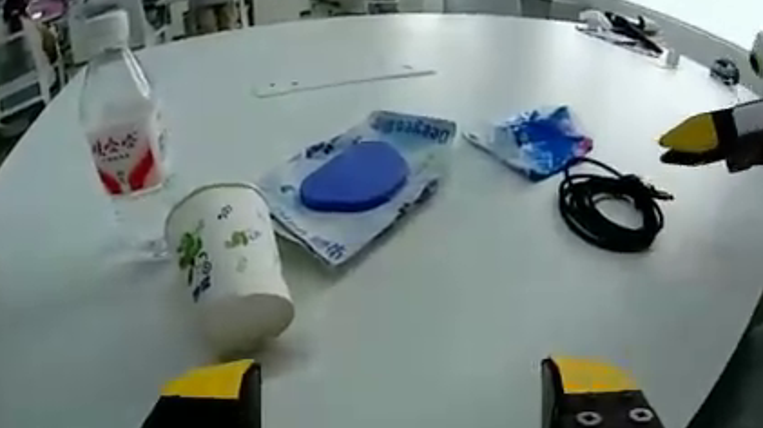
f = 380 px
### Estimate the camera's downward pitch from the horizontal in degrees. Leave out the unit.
38

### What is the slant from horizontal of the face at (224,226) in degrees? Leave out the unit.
11

